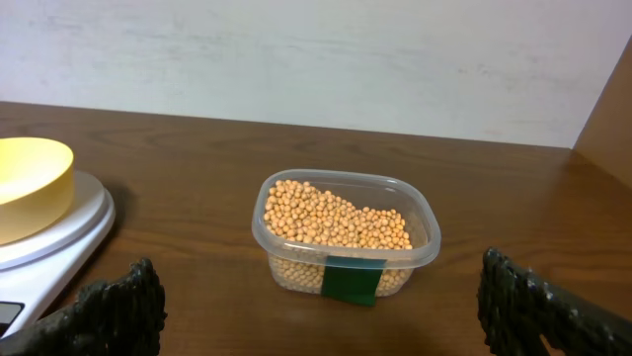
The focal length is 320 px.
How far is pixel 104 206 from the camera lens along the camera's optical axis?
0.322 m

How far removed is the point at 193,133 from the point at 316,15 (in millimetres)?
284

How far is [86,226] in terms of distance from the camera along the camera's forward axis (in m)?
0.294

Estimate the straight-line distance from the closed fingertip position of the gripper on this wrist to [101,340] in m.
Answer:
0.053

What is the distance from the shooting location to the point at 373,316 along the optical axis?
0.277 m

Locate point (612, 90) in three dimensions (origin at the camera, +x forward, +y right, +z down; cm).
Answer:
(58.3, 55.0, -15.7)

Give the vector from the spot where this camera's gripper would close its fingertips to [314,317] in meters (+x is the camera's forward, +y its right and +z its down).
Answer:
(0.177, 0.002, 0.085)

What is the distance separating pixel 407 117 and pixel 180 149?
41.2 cm

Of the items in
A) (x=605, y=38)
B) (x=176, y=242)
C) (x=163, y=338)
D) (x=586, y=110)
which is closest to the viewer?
(x=163, y=338)

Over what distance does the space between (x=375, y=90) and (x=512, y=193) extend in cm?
28.1

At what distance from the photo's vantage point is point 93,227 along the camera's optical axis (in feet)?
0.991

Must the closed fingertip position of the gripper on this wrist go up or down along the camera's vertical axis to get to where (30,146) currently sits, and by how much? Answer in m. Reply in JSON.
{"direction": "up", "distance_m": 0.063}

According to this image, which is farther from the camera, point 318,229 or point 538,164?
point 538,164

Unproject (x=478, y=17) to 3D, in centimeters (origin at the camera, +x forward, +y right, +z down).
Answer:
(53.0, 27.6, -26.5)

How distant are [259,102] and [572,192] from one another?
0.535 m

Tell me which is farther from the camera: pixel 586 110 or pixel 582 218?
pixel 586 110

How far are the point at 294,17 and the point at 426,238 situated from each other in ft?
1.373

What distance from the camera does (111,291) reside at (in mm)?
77

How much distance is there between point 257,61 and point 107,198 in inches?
13.19

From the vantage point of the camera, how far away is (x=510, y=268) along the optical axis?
0.079 m

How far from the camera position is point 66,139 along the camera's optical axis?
490 mm

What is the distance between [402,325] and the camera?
271 mm

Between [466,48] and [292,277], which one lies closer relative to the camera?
[292,277]

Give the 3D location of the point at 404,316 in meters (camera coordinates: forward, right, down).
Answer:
(0.279, 0.080, 0.123)

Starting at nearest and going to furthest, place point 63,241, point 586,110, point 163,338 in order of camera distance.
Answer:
point 163,338, point 63,241, point 586,110

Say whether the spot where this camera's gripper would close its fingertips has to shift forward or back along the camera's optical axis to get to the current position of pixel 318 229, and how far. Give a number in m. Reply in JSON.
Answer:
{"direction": "forward", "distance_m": 0.177}

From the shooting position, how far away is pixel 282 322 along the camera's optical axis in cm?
26.5
